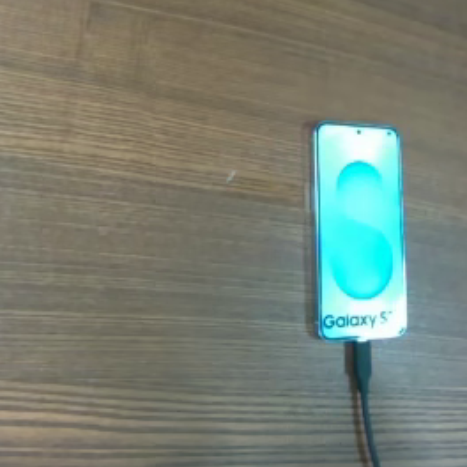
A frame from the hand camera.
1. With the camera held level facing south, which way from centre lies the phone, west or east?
West.
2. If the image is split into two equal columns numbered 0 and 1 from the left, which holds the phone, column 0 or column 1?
Column 1.
